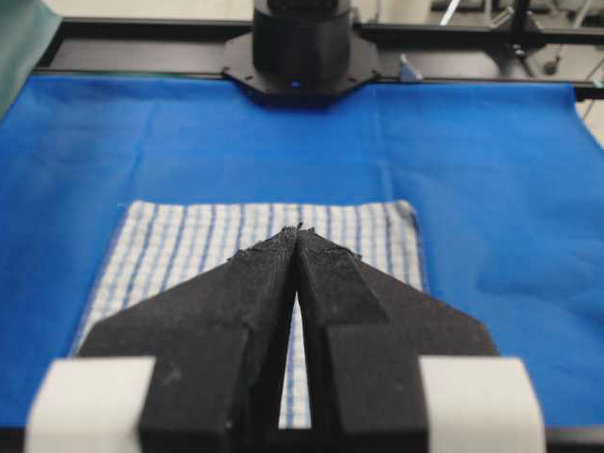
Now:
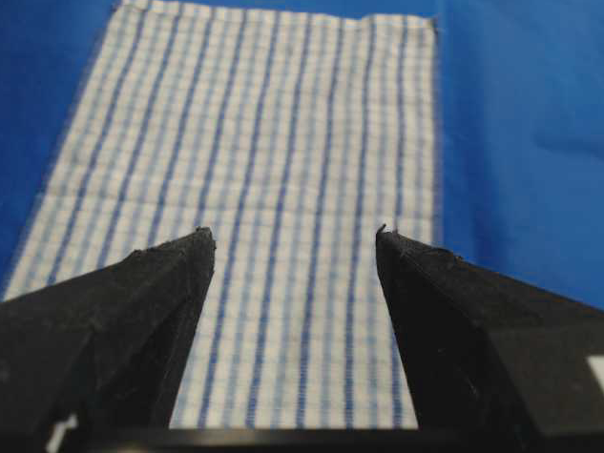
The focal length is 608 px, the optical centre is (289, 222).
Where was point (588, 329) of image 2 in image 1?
on the gripper
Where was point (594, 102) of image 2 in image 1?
[511, 259]
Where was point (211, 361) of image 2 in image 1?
out of view
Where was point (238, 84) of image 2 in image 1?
hidden
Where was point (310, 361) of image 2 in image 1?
out of view
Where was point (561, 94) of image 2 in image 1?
[482, 255]
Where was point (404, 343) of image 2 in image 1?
on the gripper
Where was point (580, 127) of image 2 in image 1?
[501, 280]
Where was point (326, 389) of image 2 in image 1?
out of view
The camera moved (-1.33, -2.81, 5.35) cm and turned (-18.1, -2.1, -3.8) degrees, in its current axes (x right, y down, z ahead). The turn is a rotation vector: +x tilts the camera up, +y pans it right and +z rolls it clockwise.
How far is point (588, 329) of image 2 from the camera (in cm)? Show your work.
Match in image 1: it moves with the camera, so can't triangulate
Depth by eye ≈ 9.0 cm
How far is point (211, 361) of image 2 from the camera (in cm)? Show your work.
Match in image 1: out of view, so can't triangulate
Depth by eye ≈ 33.2 cm
